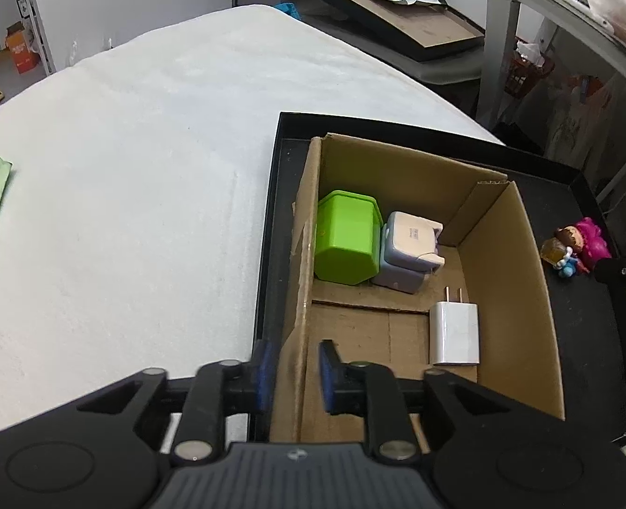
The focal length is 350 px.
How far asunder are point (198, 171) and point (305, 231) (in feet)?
0.638

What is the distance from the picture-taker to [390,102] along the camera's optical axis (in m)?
0.426

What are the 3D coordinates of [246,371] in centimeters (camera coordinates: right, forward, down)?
(-2.0, 10.0, 3.5)

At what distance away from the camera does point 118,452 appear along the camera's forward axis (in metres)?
0.051

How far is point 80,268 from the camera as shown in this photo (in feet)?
0.820

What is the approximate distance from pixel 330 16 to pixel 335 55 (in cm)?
30.9

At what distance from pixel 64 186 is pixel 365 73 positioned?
1.396 ft

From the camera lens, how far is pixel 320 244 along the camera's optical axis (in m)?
0.232

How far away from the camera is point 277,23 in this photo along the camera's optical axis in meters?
0.537

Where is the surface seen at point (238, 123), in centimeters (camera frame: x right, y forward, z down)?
(-8.2, 36.8, -14.8)

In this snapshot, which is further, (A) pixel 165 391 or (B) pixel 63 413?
(A) pixel 165 391

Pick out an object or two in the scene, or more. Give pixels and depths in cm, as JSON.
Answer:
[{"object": "white cloth-covered table", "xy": [112, 196], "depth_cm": 29.5}, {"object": "open brown cardboard box", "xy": [422, 290], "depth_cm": 26.9}]

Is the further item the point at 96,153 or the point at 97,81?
the point at 97,81

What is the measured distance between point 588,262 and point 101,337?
492 millimetres

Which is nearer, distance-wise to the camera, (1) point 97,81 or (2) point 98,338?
(2) point 98,338

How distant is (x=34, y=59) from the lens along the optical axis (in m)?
1.240

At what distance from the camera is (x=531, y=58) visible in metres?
0.591

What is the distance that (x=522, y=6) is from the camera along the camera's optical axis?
0.572 meters
